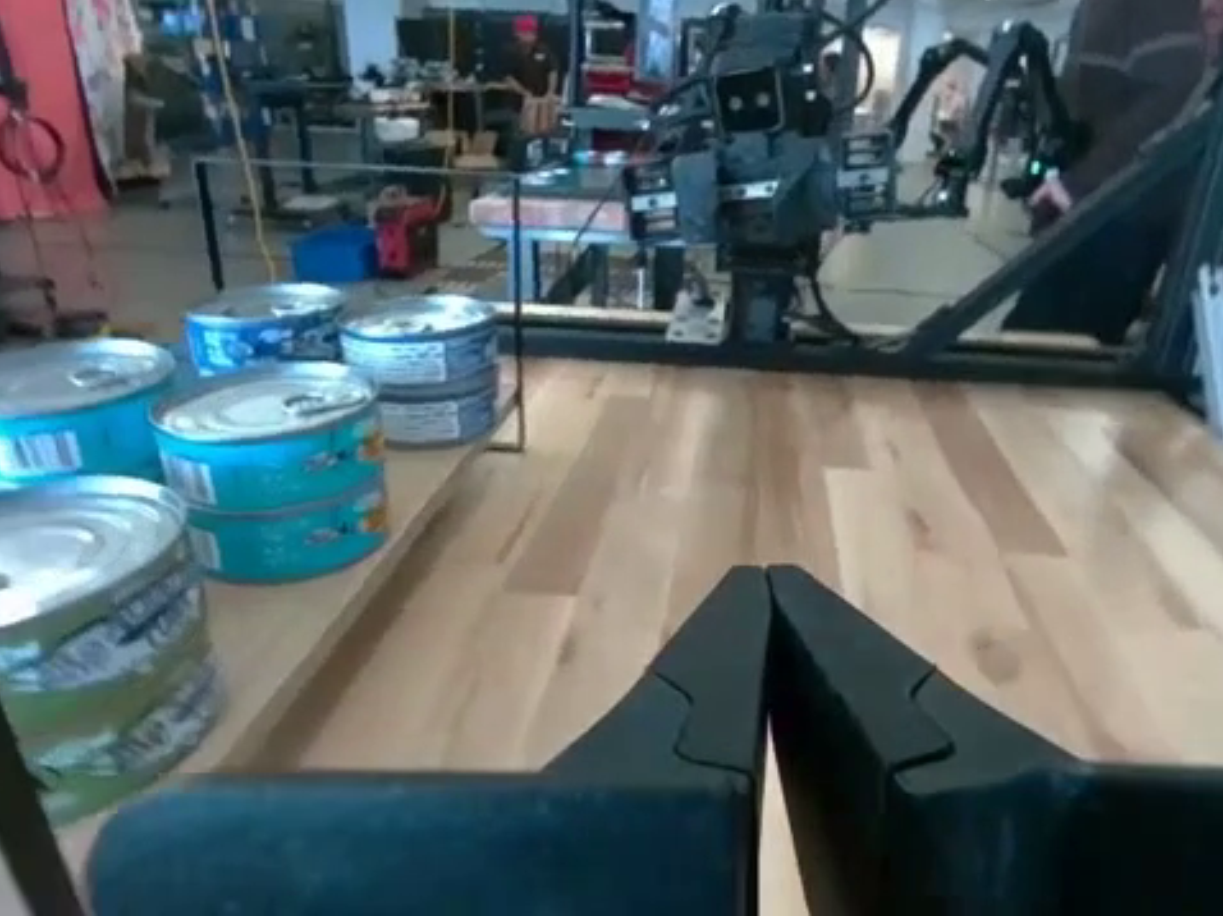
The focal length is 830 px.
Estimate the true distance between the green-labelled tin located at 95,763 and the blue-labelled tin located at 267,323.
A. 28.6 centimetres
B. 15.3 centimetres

A. 28.6 centimetres

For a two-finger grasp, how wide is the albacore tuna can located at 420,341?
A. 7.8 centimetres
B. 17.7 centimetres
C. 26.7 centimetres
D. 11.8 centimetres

A. 7.8 centimetres

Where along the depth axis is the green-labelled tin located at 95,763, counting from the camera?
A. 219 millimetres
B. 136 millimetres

A. 219 millimetres

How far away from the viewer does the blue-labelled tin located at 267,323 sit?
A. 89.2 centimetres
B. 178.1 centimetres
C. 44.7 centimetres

C. 44.7 centimetres

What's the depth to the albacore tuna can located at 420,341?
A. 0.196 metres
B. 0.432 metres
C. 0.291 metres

B. 0.432 metres

